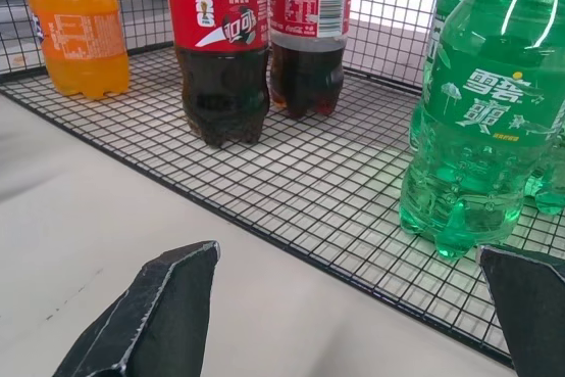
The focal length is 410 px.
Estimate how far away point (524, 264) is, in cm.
8.5
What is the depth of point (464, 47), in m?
0.161
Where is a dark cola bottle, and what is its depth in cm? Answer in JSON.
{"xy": [217, 3], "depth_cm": 24.0}
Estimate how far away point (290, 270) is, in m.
0.200
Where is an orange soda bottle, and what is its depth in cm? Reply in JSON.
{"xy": [72, 1], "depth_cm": 29.2}
